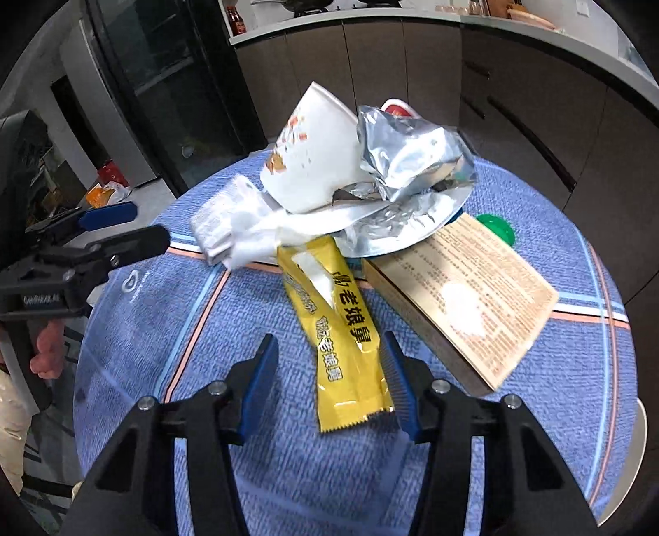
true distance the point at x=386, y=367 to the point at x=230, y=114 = 172 centimetres
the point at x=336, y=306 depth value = 14 centimetres
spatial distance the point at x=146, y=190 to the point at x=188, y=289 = 229 centimetres
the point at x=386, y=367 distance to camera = 10 centimetres
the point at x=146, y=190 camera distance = 173 centimetres
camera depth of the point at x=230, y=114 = 128 centimetres
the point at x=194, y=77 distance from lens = 91 centimetres
